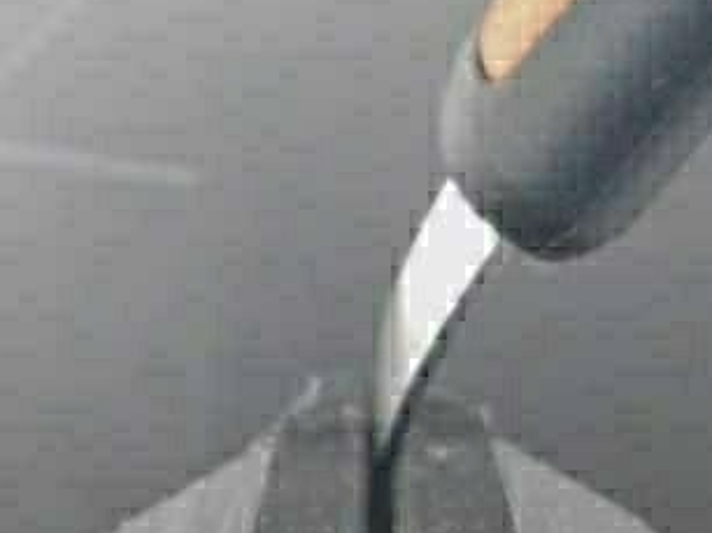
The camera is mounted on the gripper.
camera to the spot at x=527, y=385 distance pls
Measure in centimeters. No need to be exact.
It's about 36 cm away.

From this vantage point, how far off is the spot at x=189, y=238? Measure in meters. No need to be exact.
The depth is 0.45 m.

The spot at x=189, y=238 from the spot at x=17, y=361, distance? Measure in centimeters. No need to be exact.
Just about 6 cm.

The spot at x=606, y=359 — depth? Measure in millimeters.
Looks like 362 mm.

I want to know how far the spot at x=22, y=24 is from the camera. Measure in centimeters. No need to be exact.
58 cm.

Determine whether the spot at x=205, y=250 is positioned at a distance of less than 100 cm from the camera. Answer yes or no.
Yes.

